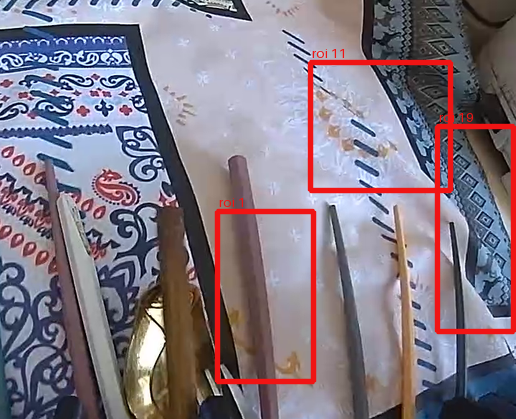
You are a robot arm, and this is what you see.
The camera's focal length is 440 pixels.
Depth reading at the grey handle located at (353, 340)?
Roughly 169 mm.

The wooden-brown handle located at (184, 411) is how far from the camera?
Roughly 109 mm.

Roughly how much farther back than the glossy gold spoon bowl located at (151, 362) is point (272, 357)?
Roughly 25 mm.

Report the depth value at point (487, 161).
Roughly 319 mm.

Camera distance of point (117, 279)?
Roughly 133 mm.

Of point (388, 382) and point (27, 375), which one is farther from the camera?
Point (388, 382).

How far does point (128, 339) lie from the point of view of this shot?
Roughly 126 mm.

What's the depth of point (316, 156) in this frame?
Roughly 204 mm.

